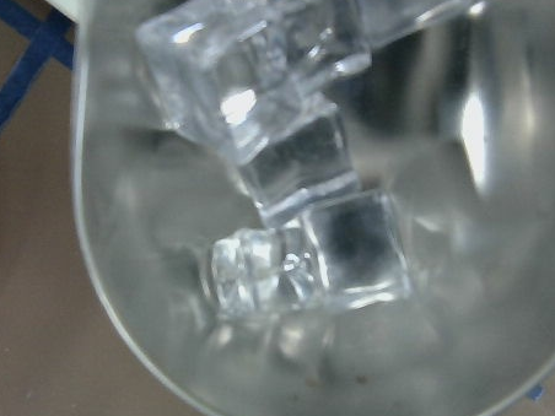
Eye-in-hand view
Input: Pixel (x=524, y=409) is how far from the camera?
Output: 12.8 inches
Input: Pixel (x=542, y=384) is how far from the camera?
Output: 12.7 inches
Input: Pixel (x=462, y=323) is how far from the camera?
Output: 6.1 inches
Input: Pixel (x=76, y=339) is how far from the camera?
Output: 11.3 inches
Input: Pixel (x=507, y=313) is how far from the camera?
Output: 6.2 inches
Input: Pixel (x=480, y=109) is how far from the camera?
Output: 7.0 inches
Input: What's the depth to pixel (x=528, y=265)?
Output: 6.7 inches
